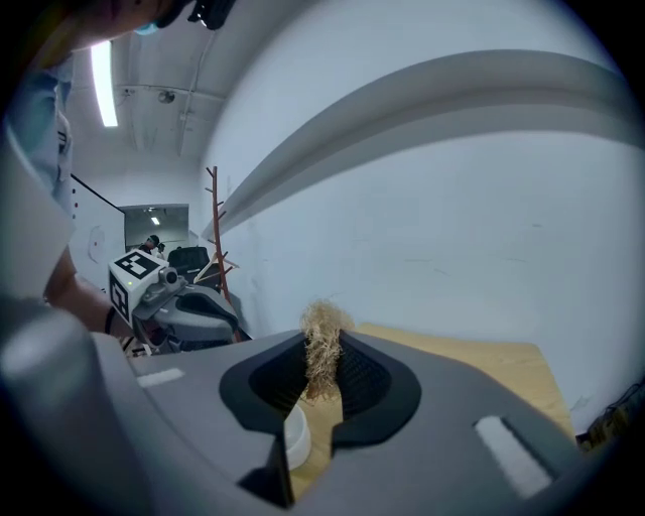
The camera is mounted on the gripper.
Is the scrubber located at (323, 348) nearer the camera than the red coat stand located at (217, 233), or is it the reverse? scrubber
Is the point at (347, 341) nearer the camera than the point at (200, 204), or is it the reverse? point at (347, 341)
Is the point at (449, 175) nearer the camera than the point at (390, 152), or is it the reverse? point at (449, 175)
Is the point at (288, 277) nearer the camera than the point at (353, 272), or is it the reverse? point at (353, 272)
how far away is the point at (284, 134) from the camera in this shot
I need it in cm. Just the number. 49.5
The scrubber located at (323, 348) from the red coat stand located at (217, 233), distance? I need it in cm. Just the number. 112.1
